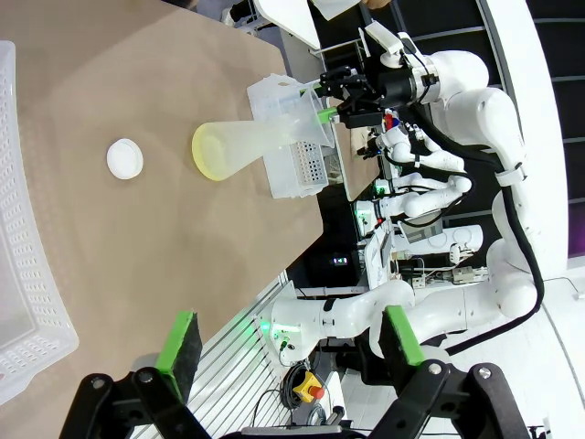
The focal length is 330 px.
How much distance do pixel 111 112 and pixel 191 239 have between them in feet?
0.75

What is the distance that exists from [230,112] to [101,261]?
41.7 cm

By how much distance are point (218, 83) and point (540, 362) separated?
377.6cm

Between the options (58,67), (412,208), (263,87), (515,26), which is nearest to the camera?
(58,67)

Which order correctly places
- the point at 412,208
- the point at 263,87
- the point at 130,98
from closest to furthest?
the point at 130,98, the point at 263,87, the point at 412,208

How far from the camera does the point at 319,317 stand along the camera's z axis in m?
0.87

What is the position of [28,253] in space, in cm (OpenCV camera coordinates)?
(-22.9, 2.5, 22.4)

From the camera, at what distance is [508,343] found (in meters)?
3.03

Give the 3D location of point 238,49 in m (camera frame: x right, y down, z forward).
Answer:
(-0.125, -0.413, 0.698)

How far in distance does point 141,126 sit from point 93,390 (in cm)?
41.9

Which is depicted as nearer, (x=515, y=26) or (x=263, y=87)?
(x=263, y=87)

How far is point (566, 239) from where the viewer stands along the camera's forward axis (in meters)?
3.90

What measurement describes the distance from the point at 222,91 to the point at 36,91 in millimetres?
401

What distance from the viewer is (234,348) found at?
77.4 cm

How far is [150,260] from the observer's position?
16.62 inches

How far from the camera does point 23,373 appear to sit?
18.3 cm

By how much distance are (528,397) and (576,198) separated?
11.022 feet

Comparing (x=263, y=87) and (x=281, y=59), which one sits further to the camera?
(x=281, y=59)

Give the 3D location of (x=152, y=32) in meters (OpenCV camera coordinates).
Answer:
(-0.231, -0.321, 0.451)

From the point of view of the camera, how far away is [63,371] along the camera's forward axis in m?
0.27

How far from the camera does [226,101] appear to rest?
0.64 metres

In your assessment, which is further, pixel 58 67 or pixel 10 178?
pixel 58 67

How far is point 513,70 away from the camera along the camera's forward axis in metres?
3.49
